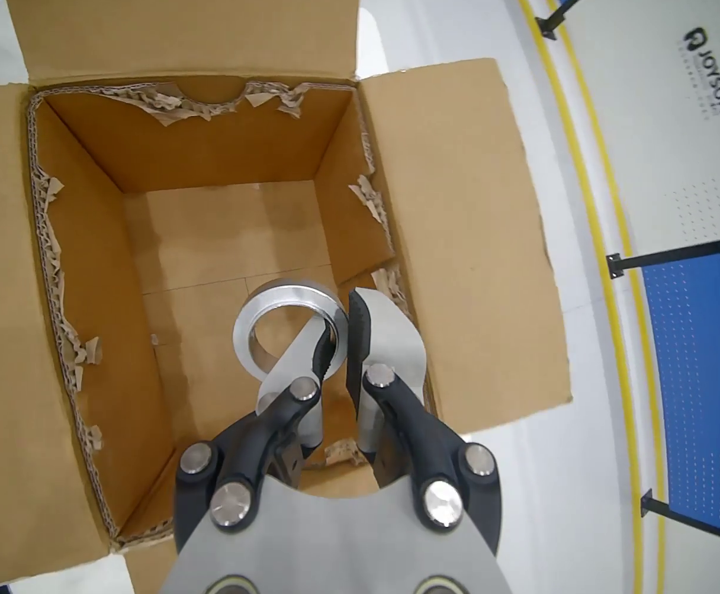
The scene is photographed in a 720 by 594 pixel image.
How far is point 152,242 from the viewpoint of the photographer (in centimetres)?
30.5

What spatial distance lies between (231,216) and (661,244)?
2153 mm

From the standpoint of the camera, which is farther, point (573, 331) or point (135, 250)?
point (573, 331)

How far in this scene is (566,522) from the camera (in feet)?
4.418

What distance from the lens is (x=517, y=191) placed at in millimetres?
236

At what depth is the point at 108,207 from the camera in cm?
25.2

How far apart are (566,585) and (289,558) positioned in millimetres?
2170

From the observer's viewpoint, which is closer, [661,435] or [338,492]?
[338,492]

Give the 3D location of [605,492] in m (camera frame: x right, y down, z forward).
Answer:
(1.312, 1.046, 1.467)

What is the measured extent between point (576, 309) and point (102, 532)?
6.071 feet

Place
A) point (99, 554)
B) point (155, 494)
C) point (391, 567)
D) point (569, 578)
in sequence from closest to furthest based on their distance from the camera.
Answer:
point (391, 567)
point (99, 554)
point (155, 494)
point (569, 578)

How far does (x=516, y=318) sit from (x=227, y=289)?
29.7cm

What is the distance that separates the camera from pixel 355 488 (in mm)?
200

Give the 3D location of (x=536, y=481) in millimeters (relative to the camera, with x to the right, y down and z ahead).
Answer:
(806, 846, 1292)

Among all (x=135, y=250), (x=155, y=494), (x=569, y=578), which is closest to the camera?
(x=155, y=494)

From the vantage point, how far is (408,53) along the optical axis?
125.0 centimetres

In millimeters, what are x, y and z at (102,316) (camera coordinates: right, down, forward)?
(-194, 15, 206)

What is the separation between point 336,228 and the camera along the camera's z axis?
0.331 m

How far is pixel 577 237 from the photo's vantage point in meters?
1.539

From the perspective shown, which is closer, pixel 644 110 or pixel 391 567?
pixel 391 567

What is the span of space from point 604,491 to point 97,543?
215.5 centimetres

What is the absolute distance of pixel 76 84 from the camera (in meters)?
0.163

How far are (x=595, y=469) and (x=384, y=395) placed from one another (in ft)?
6.653
